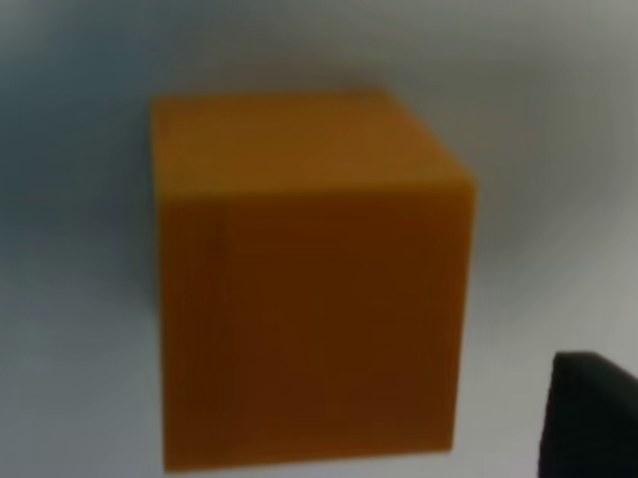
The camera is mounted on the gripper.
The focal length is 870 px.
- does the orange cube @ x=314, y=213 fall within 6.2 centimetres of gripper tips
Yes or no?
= Yes.
